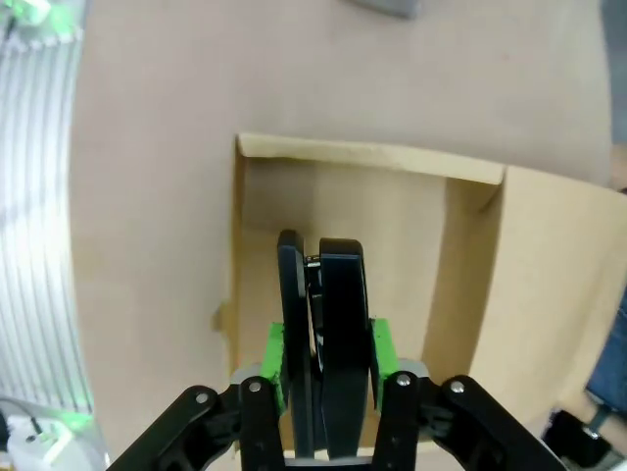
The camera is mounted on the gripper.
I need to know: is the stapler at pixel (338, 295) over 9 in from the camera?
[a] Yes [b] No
b
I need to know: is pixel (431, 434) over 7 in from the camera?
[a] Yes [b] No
b
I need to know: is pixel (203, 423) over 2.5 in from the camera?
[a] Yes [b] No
a
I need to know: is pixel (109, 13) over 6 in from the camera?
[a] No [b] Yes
b
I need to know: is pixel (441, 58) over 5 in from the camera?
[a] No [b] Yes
b
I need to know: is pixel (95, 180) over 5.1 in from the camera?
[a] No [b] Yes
b
